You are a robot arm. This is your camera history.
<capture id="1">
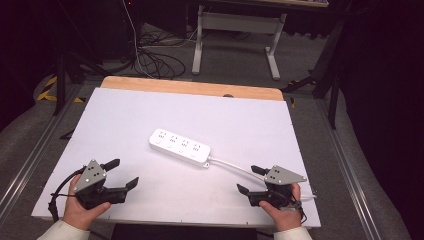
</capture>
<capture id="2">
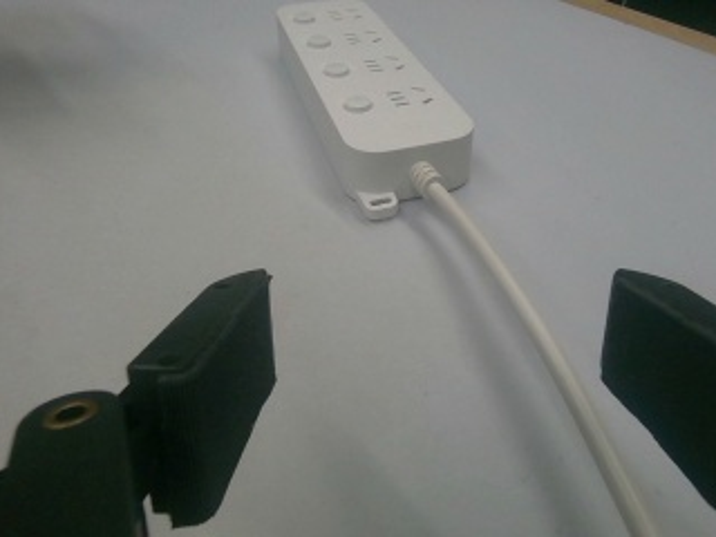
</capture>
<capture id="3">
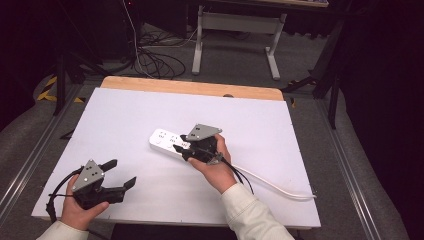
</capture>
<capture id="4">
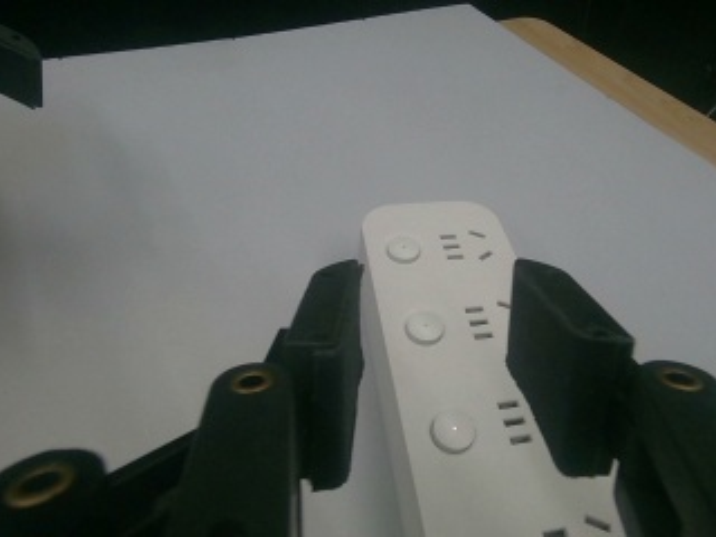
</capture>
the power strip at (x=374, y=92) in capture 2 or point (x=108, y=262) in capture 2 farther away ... The power strip at (x=374, y=92) in capture 2.
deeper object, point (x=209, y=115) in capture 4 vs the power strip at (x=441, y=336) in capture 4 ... Point (x=209, y=115) in capture 4.
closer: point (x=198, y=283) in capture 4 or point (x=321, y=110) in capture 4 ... Point (x=198, y=283) in capture 4.
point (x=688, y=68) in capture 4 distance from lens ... 144.7 cm.
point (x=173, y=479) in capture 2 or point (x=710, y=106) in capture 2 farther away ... Point (x=710, y=106) in capture 2.
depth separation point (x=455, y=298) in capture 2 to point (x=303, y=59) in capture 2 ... 8.6 cm.
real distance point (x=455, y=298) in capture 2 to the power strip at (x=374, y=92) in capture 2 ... 12.4 cm.
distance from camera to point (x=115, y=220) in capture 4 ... 26.6 cm.
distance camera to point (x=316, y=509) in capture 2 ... 14.7 cm.
